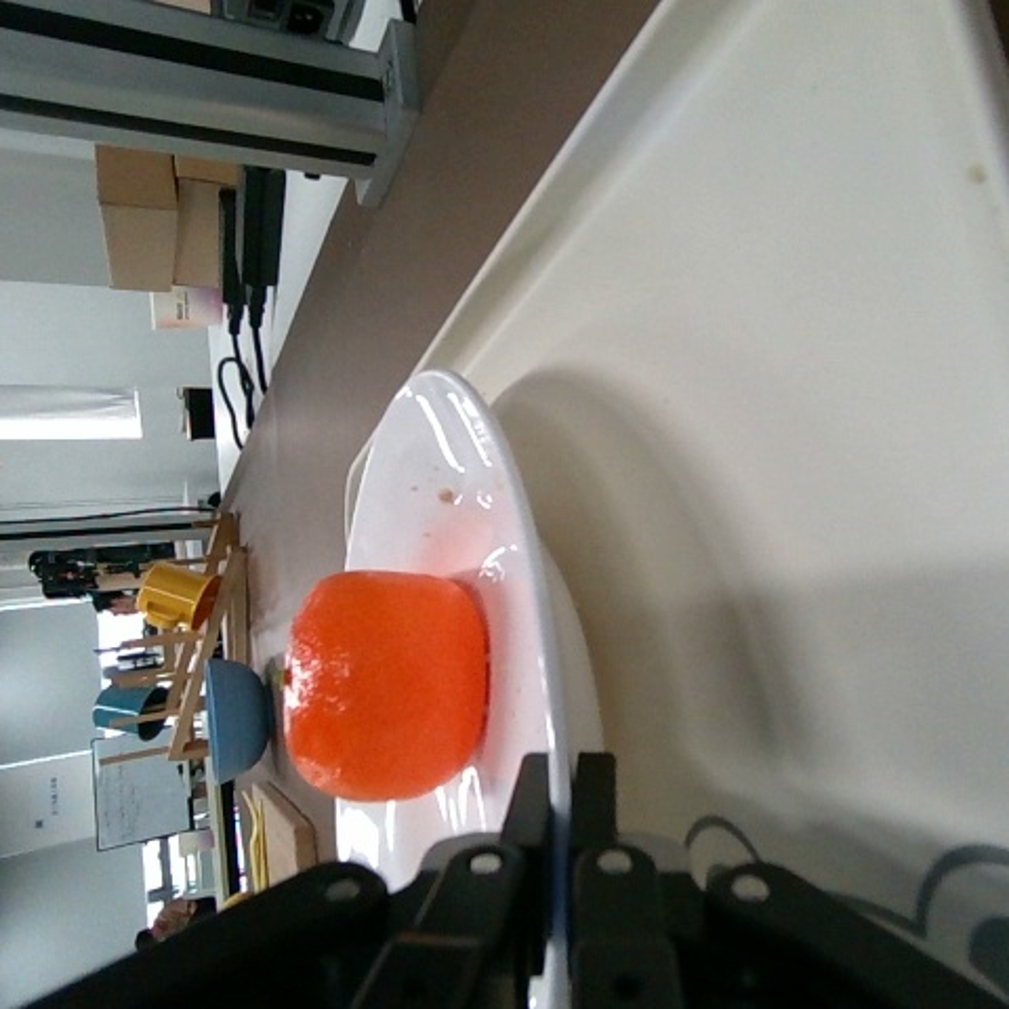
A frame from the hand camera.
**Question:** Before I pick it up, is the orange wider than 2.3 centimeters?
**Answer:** Yep.

